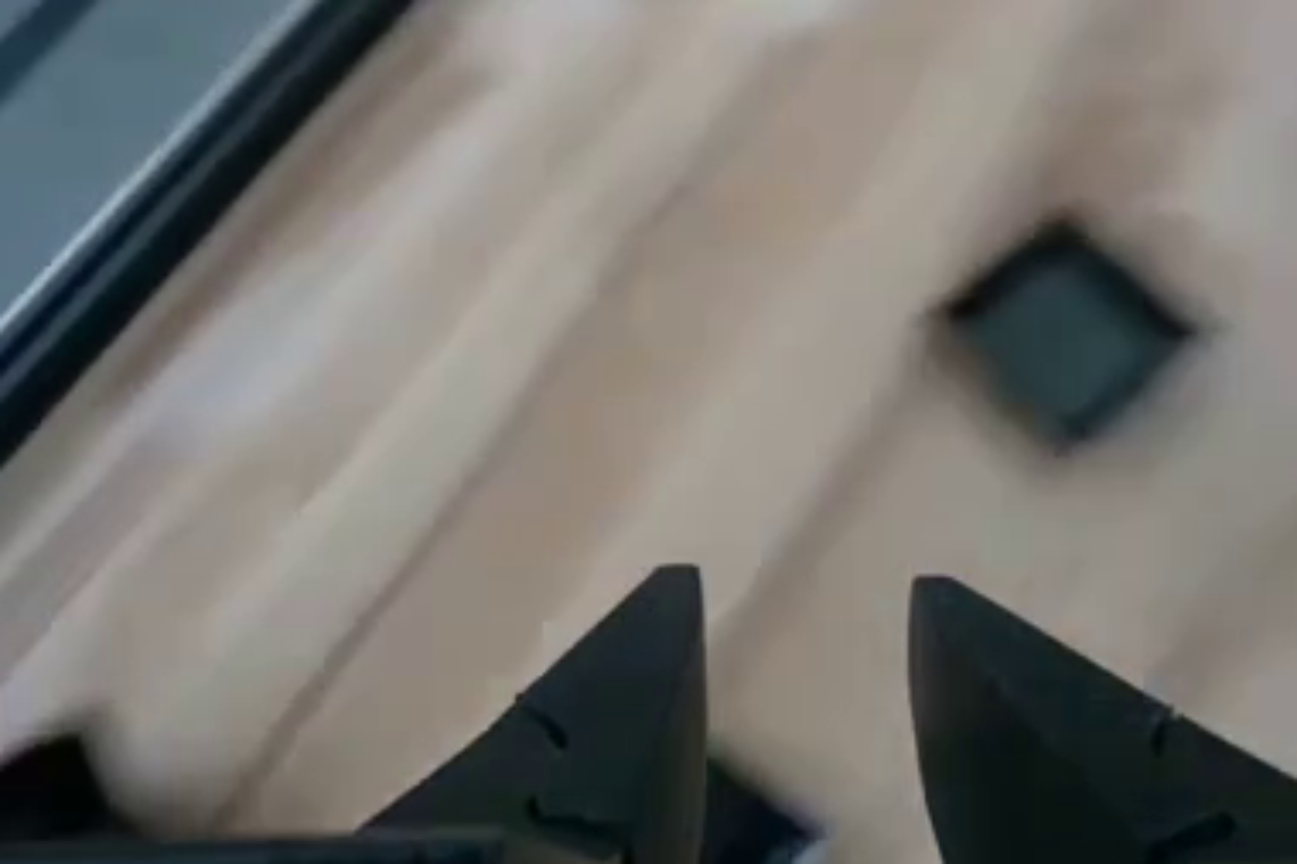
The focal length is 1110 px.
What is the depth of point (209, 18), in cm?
150.5
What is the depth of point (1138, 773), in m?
0.067
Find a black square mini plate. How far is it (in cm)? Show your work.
Pixel: (1066, 332)
Edge pixels: (998, 264), (1130, 397)
Apparent span = √((1130 - 998)² + (397 - 264)²) = 187 px
Actual span ≈ 5.8 cm
Depth = focal length · actual span / apparent span = 1110 · 5.8 / 187 = 34.4 cm
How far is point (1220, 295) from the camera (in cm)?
35.8
